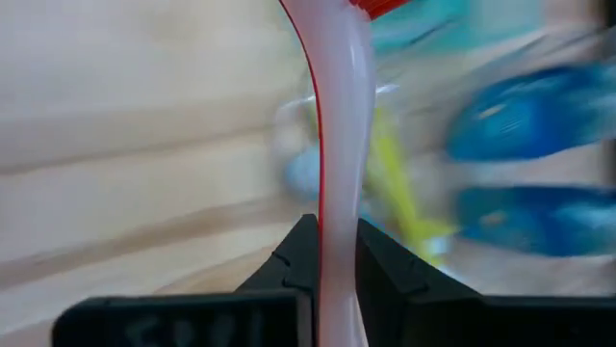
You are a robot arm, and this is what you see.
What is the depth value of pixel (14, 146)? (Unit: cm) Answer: 18.8 centimeters
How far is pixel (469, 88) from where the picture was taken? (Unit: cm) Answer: 35.3 centimeters
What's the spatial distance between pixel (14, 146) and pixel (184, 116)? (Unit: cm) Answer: 10.0 centimeters
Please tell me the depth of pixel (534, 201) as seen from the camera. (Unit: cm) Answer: 34.7 centimeters
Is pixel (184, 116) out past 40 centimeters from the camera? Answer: nope
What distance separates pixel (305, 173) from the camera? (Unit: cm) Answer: 27.3 centimeters
